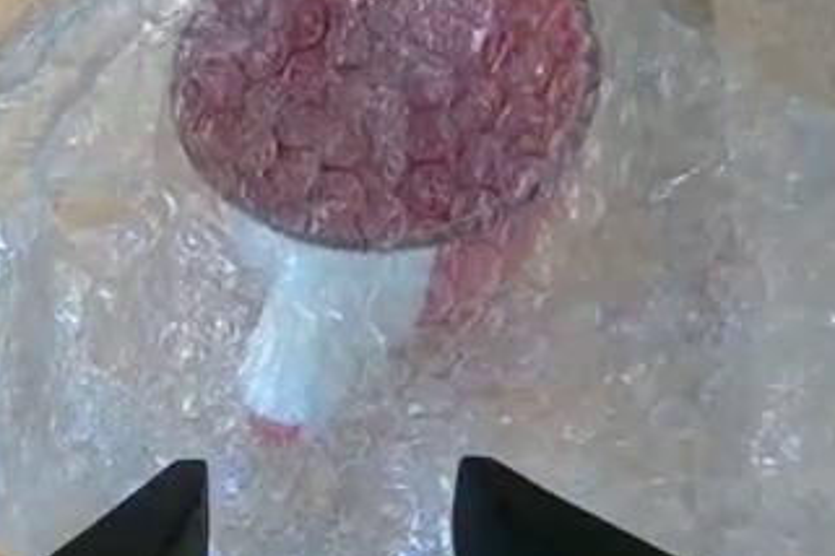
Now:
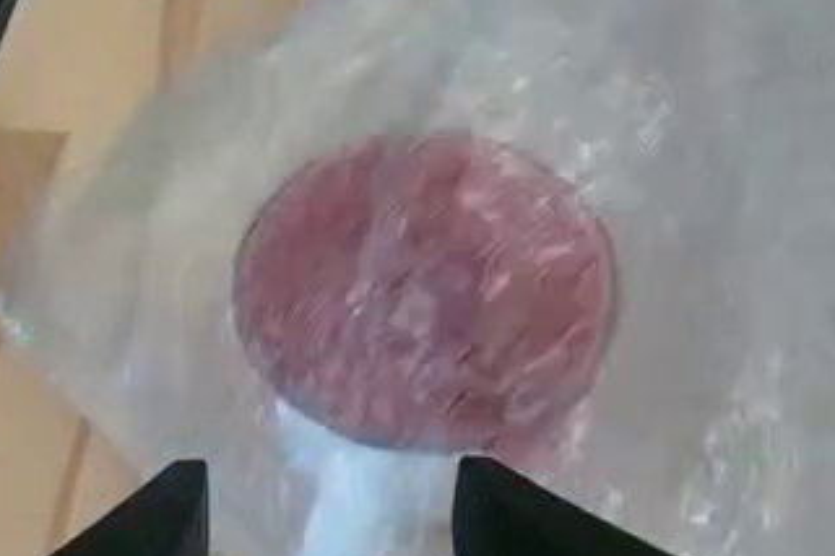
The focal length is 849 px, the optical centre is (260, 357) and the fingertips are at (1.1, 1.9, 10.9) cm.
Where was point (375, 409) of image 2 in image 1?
[331, 202]
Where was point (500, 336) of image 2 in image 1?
[469, 95]
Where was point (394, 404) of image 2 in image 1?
[351, 194]
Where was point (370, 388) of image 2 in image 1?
[325, 179]
